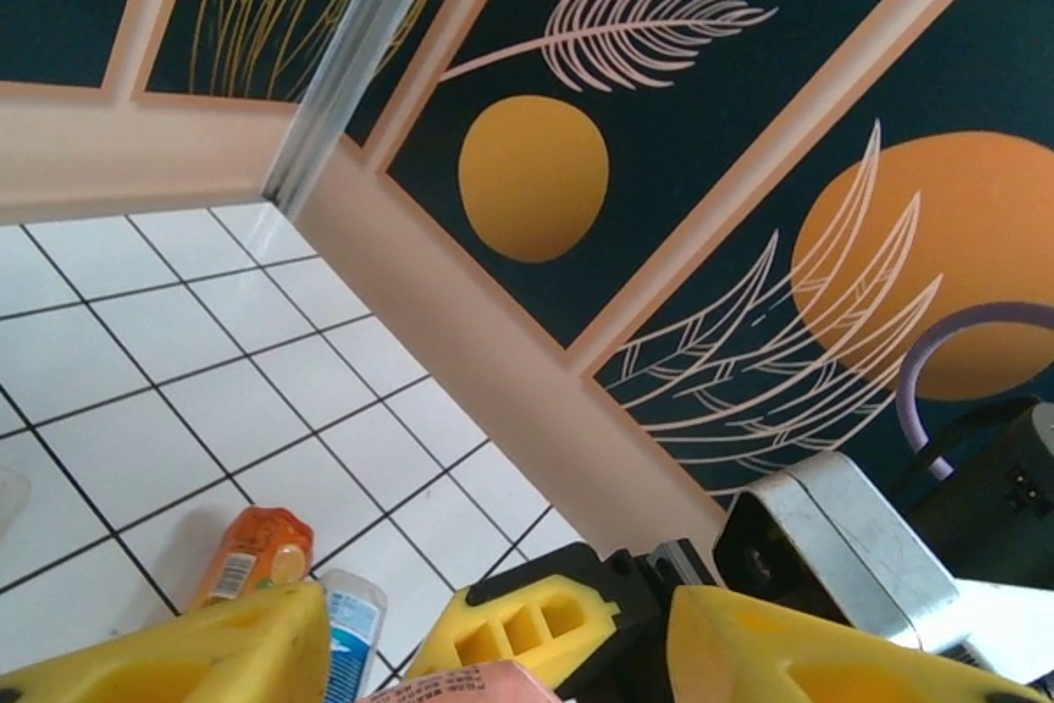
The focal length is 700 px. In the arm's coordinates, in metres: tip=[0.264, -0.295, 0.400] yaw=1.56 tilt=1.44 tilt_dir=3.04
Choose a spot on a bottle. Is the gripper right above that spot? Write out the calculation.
Bottle: at (357, 601)
Spot straight below the gripper: below the picture
Error right in the picture ≈ 0.102 m
Error up in the picture ≈ 0.234 m
Picture right, in the arm's axes = (cos(yaw), sin(yaw)) = (cos(1.56), sin(1.56)) = (0.011, 1.000)
Picture up, in the arm's axes = (-sin(yaw), cos(yaw)) = (-1.000, 0.011)
Move = error right × picture right + error up × picture up = 0.102 × (0.011, 1.000) + 0.234 × (-1.000, 0.011) = (-0.233, 0.105) m
Target = tip + move = (0.264, -0.295) + (-0.233, 0.105) = (0.031, -0.190) m
Length of the move = √((-0.233)² + 0.105²) = 0.256 m
Lined up (within 0.02 m)? 0.256 ≥ 0.02, so no
